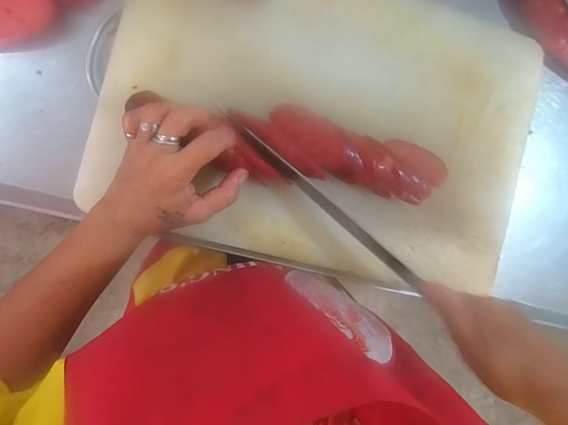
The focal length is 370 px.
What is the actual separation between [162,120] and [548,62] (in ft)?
1.519

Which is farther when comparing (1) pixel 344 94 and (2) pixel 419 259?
(2) pixel 419 259

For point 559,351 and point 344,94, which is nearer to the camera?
point 559,351

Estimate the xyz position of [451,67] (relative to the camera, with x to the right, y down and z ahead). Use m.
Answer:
(0.176, -0.156, 0.392)

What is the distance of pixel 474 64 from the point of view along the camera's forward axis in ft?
1.295

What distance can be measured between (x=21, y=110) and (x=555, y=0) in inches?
22.00

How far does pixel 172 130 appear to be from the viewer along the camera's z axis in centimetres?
27.2

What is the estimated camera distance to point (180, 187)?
28.4 cm

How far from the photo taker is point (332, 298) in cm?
31.1

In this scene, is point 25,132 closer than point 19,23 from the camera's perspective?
No

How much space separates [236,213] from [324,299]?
117 mm

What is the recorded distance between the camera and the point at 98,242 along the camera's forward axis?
30.0 centimetres

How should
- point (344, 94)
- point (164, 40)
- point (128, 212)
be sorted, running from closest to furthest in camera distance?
1. point (128, 212)
2. point (164, 40)
3. point (344, 94)

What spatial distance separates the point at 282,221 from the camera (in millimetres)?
370

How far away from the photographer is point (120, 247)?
30.6 centimetres

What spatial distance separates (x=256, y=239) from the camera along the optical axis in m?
0.369

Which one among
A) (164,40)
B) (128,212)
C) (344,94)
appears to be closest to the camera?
(128,212)

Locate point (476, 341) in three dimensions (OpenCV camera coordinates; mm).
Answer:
(151, 100, 320)

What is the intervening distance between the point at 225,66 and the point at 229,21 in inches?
1.69

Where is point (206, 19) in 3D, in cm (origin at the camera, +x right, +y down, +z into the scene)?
(-7.5, -18.7, 33.6)

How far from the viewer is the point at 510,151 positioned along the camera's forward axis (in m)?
0.413

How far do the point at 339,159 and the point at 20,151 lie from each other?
1.022ft

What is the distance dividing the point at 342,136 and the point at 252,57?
11.7 cm
